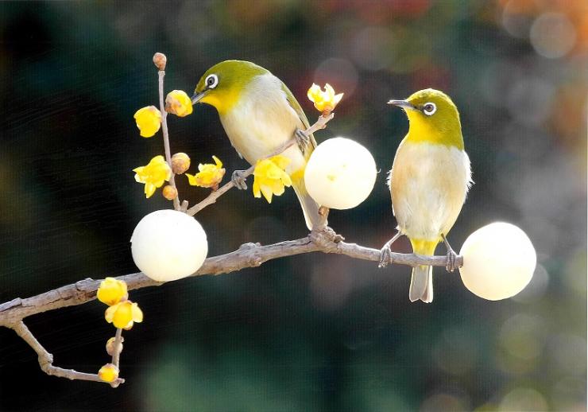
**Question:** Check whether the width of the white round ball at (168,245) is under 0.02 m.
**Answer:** No

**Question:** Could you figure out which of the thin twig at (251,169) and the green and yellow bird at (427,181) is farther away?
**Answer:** The green and yellow bird sits farther back.

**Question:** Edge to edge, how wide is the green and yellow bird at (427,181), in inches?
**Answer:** My estimate is 1.8 in.

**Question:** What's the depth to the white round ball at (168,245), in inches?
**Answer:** Roughly 19.0 in.

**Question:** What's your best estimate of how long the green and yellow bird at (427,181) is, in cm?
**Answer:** That's around 11.5 cm.

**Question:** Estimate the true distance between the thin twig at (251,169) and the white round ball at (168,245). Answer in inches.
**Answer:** I'd say 2.2 in.

